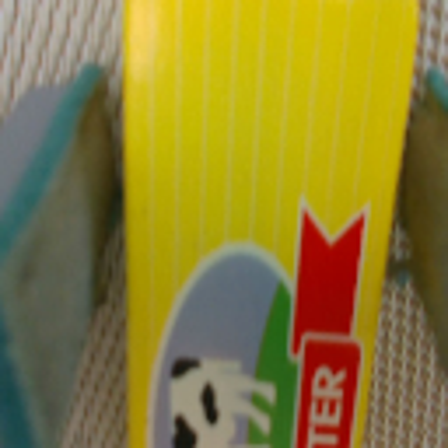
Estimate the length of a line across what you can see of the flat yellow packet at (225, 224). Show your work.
Real span ~ 2.7 cm
Edge pixels: (127, 224), (390, 224)
Span in the image = 390 - 127 = 263 px
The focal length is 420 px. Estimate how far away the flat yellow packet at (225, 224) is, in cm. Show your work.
Distance from the camera = focal length * real span / span in the image = 420 * 2.7 / 263 = 4.3 cm
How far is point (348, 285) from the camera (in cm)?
4.6
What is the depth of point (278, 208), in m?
0.044
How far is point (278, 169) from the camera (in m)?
0.043
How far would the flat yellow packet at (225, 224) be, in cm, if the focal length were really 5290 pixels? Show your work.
Distance from the camera = focal length * real span / span in the image = 5290 * 2.7 / 263 = 54.3 cm
